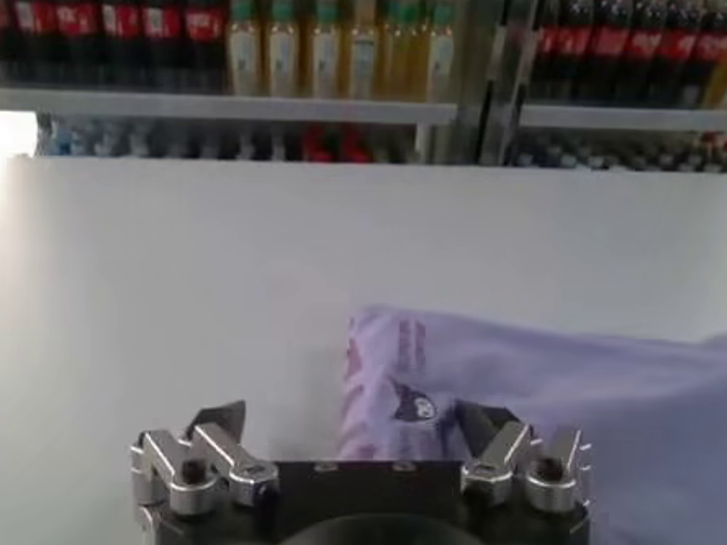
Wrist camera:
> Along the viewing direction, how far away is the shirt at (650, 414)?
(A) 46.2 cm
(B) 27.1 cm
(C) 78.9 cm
(B) 27.1 cm
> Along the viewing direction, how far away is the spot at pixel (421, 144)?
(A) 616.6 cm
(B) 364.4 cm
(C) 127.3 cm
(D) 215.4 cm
(C) 127.3 cm
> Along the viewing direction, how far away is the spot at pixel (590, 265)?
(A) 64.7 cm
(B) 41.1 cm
(B) 41.1 cm
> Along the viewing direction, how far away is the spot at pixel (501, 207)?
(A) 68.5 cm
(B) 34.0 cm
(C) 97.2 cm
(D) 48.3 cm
(D) 48.3 cm
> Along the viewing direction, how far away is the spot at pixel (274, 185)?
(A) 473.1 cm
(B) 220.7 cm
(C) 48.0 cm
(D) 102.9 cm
(C) 48.0 cm
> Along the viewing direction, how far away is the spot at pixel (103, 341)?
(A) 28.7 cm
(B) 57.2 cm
(A) 28.7 cm
